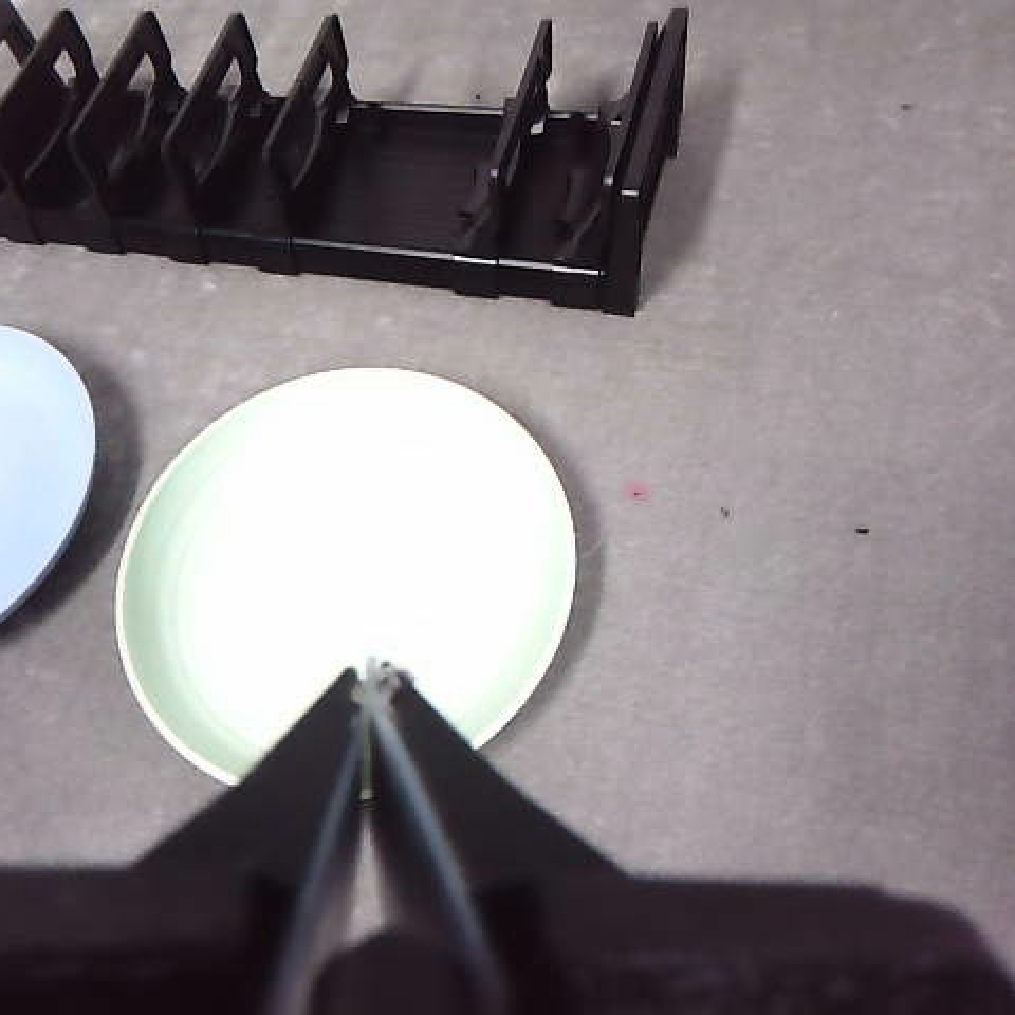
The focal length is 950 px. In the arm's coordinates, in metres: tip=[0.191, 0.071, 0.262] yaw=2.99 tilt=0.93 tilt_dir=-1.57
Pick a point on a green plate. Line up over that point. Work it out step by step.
Green plate: pixel (347, 561)
Going straight down, the gripper lands at: (505, 931)
Offset right in the picture ≈ -0.062 m
Offset up in the picture ≈ 0.153 m
Picture right, in the arm's axes = (cos(yaw), sin(yaw)) = (cos(2.99), sin(2.99)) = (-0.989, 0.151)
Picture up, in the arm's axes = (-sin(yaw), cos(yaw)) = (-0.151, -0.989)
Move = offset right * picture right + offset up * picture up = -0.062 * (-0.989, 0.151) + 0.153 * (-0.151, -0.989) = (0.038, -0.161) m
New position = tip + move = (0.191, 0.071) + (0.038, -0.161) = (0.229, -0.090) m
Distance to move = sqrt(0.038^2 + (-0.161)^2) = 0.165 m
Lined up before moving (within 0.02 m)? 0.165 >= 0.02, so no
